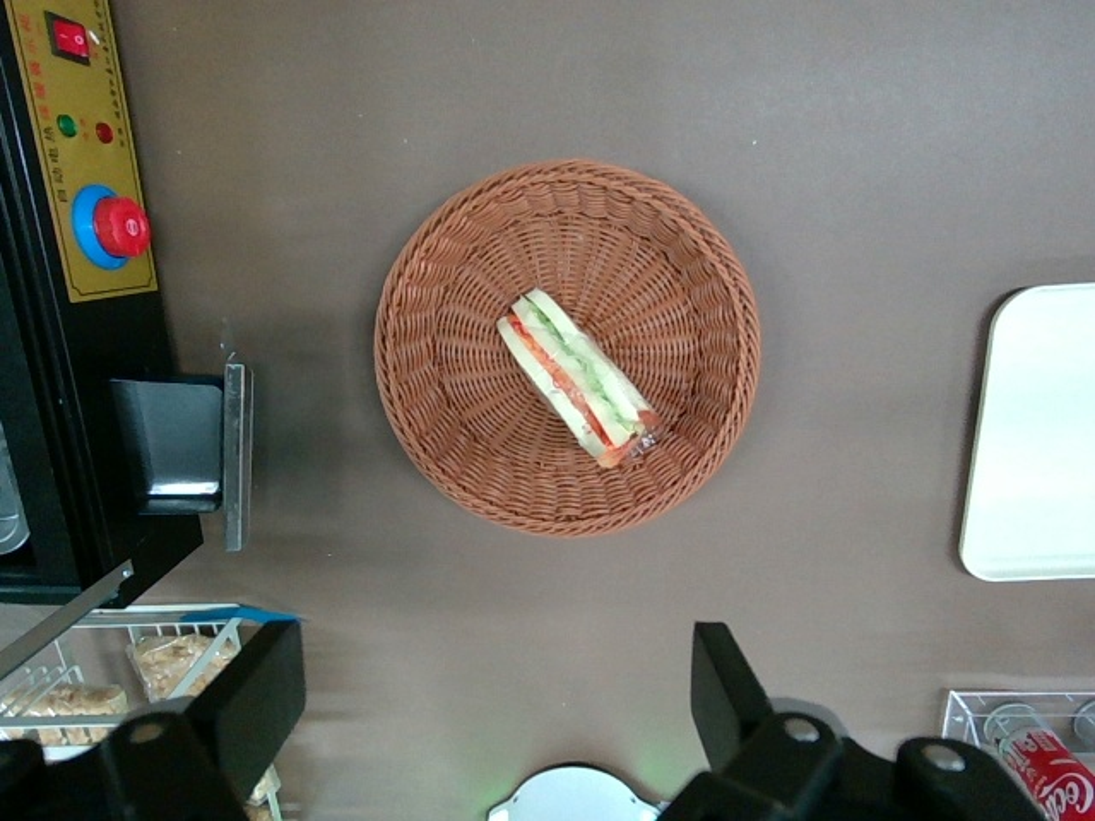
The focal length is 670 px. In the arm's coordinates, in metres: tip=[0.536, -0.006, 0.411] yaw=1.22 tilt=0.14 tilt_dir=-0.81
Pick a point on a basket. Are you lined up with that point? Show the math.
Basket: pixel (445, 259)
Spot straight below the gripper: (560, 360)
Offset right in the picture ≈ -0.089 m
Offset up in the picture ≈ 0.070 m
Picture right, in the arm's axes = (cos(yaw), sin(yaw)) = (cos(1.22), sin(1.22)) = (0.344, 0.939)
Picture up, in the arm's axes = (-sin(yaw), cos(yaw)) = (-0.939, 0.344)
Move = offset right · picture right + offset up · picture up = -0.089 · (0.344, 0.939) + 0.070 · (-0.939, 0.344) = (-0.096, -0.059) m
Goal = tip + move = (0.536, -0.006) + (-0.096, -0.059) = (0.440, -0.065) m
Length of the move = √((-0.096)² + (-0.059)²) = 0.113 m
Lined up (within 0.02 m)? 0.113 ≥ 0.02, so no
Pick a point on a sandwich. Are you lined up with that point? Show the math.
Sandwich: pixel (575, 375)
Spot straight below the gripper: (560, 360)
Offset right in the picture ≈ 0.011 m
Offset up in the picture ≈ -0.009 m
Picture right, in the arm's axes = (cos(yaw), sin(yaw)) = (cos(1.22), sin(1.22)) = (0.344, 0.939)
Picture up, in the arm's axes = (-sin(yaw), cos(yaw)) = (-0.939, 0.344)
Move = offset right · picture right + offset up · picture up = 0.011 · (0.344, 0.939) + (-0.009) · (-0.939, 0.344) = (0.012, 0.007) m
Goal = tip + move = (0.536, -0.006) + (0.012, 0.007) = (0.548, 0.001) m
Length of the move = √(0.012² + 0.007²) = 0.014 m
Lined up (within 0.02 m)? 0.014 < 0.02, so yes
